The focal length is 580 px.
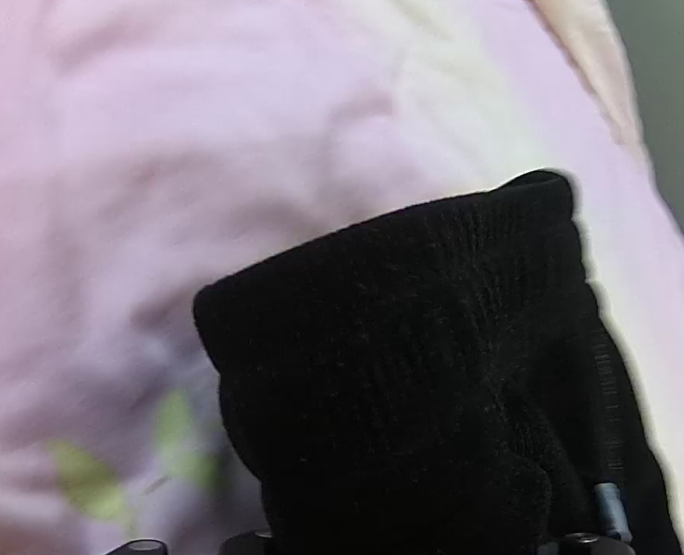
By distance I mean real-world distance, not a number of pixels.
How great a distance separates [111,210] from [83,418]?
0.056m

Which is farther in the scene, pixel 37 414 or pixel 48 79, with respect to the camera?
pixel 48 79

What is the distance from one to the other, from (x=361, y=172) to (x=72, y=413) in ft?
0.519

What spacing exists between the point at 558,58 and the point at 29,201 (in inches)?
25.68

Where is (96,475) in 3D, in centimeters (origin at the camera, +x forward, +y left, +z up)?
(12.1, 5.9, -4.3)

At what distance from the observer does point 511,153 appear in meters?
0.378

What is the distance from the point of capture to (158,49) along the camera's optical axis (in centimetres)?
18.3

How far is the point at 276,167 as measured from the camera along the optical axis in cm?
20.7

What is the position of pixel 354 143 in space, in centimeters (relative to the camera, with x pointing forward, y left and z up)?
(24.7, -0.4, 5.8)

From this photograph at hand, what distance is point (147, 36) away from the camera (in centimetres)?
18.2

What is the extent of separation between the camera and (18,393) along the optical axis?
11.5 cm

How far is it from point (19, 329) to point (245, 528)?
77mm

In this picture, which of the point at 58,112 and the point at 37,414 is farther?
the point at 58,112

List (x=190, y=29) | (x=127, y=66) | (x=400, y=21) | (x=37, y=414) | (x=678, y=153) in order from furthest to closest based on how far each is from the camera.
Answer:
(x=678, y=153) > (x=400, y=21) > (x=190, y=29) > (x=127, y=66) > (x=37, y=414)

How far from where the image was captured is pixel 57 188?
139 mm

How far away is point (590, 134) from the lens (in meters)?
0.592

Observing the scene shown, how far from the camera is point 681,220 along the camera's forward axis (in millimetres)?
884

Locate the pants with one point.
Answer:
[421, 398]
